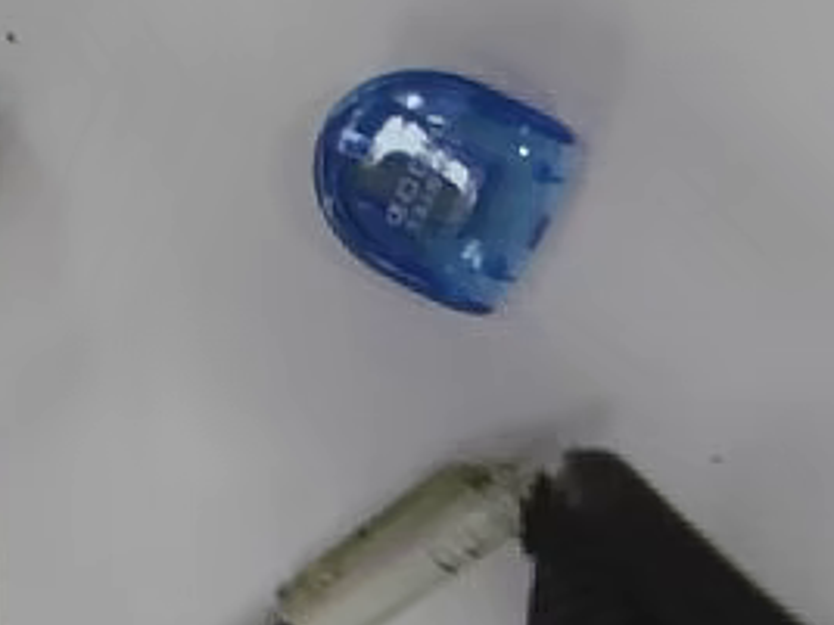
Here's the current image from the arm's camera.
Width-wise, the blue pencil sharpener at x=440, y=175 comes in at 4.1 cm.
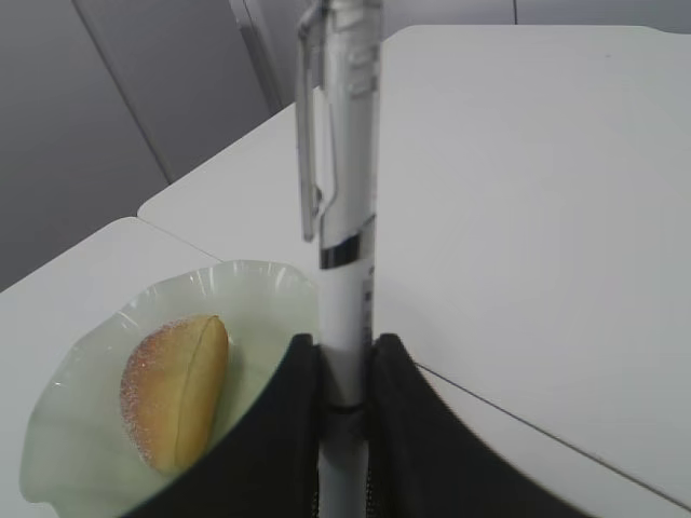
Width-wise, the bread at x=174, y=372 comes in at 6.5 cm.
